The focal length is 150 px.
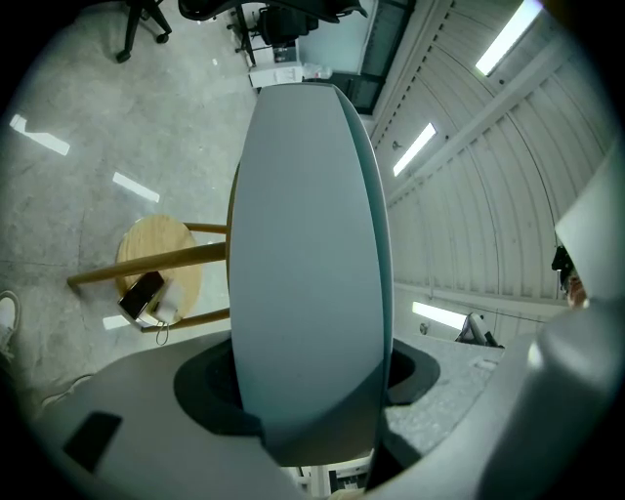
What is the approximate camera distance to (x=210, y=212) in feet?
3.529

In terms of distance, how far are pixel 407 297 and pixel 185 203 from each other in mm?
3914

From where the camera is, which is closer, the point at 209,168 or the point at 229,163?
the point at 209,168

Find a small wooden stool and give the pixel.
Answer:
(157, 263)

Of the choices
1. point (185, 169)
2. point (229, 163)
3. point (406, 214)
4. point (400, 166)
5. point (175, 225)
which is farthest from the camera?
point (406, 214)

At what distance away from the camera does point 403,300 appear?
302.6 centimetres

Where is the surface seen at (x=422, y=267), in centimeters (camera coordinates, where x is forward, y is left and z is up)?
(249.0, -217.3, -35.1)

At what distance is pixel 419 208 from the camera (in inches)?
97.25

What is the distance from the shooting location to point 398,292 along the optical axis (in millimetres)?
3243

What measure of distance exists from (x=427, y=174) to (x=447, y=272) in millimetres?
1718

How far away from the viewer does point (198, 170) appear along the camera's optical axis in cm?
89.6

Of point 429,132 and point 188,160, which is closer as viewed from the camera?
point 188,160

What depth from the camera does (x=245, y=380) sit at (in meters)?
0.090

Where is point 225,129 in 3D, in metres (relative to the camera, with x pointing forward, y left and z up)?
(1.209, 0.946, 1.315)

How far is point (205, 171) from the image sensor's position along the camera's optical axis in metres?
0.986

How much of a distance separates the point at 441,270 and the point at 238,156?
350.1 centimetres

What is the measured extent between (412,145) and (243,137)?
2.653 meters

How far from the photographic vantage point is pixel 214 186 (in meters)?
1.121

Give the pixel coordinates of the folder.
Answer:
(307, 244)
